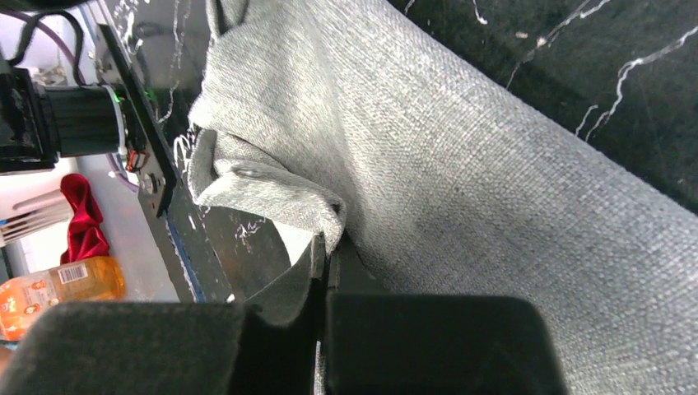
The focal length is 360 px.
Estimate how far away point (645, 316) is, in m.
0.076
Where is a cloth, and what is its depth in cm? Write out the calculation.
Position in the image: (88, 244)
Opposite edges: (85, 178), (85, 257)
Size in pixels = 257 − 178 = 79 px
Physical size ≈ 13.5 cm
Distance from the camera = focal length × physical size ÷ size in pixels = 360 × 13.5 ÷ 79 = 61.5 cm
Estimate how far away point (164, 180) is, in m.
0.302
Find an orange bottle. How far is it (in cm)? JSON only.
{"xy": [86, 280], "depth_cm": 54.3}
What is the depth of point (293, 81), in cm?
14.3
